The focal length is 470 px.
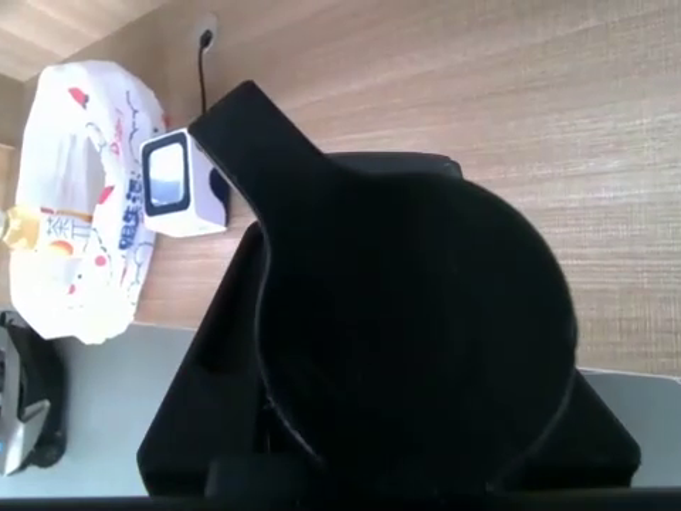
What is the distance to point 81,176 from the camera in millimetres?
668

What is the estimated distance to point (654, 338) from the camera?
31.4cm

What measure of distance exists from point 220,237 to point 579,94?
38.7 centimetres

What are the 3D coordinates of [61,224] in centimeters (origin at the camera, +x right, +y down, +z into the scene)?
(-35.8, -3.9, 57.3)

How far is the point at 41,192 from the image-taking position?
62.9 cm

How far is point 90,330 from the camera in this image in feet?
1.853

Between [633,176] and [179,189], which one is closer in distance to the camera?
[633,176]

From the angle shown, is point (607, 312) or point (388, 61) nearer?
point (607, 312)

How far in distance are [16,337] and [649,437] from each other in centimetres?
206.0

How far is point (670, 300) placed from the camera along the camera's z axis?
314mm

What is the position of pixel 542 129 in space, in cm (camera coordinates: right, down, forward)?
(15.8, -9.9, 37.6)

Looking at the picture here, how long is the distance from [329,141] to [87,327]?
1.234ft

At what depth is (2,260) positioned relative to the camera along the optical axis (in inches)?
34.53

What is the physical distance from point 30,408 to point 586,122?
2.118 meters

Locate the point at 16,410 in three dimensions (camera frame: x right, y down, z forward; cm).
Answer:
(-126.7, 60.8, 172.8)

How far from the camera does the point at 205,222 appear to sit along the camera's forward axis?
1.716 feet

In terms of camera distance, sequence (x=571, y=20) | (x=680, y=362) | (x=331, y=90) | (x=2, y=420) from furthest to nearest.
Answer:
(x=2, y=420) → (x=331, y=90) → (x=571, y=20) → (x=680, y=362)

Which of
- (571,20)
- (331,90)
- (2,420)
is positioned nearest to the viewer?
(571,20)

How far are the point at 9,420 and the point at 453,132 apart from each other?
208.8 cm

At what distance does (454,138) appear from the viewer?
414mm

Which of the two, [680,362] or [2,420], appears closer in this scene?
[680,362]

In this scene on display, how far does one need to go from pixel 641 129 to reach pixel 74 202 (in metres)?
0.678

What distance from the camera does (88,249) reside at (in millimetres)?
534
